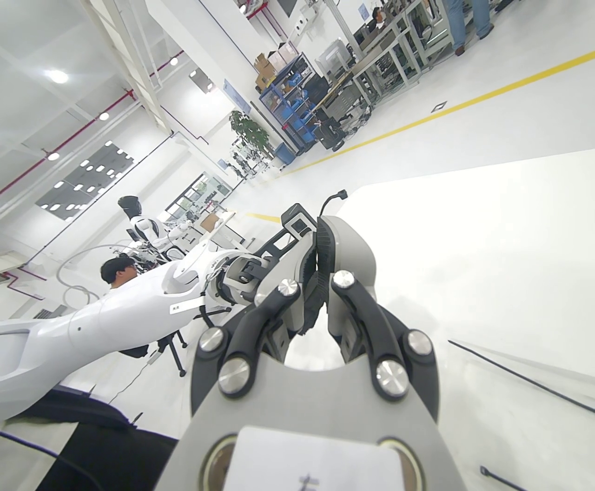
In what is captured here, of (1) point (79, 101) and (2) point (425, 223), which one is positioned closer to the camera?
(2) point (425, 223)

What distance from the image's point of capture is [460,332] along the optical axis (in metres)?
0.231

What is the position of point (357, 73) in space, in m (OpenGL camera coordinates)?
(0.720, 2.660, -3.525)

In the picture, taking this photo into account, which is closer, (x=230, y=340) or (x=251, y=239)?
(x=230, y=340)

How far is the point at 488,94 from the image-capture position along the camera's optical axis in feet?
5.715

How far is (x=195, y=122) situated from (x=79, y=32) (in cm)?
228.8

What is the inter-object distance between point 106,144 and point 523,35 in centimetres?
741.9

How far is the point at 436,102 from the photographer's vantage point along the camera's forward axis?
7.468 ft

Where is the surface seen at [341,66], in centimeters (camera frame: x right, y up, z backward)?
(47.3, 291.8, -370.2)

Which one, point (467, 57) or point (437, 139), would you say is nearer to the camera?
point (437, 139)

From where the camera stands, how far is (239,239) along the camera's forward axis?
3361 mm

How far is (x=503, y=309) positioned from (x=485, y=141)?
1680 millimetres

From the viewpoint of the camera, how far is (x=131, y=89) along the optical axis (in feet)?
16.357

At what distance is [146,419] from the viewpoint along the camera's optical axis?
195.8 cm

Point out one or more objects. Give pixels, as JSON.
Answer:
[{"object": "long loose zip tie", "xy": [518, 375]}]

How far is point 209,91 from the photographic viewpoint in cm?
547.7

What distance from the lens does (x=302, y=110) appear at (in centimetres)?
441.3

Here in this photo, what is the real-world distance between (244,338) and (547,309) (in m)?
0.282
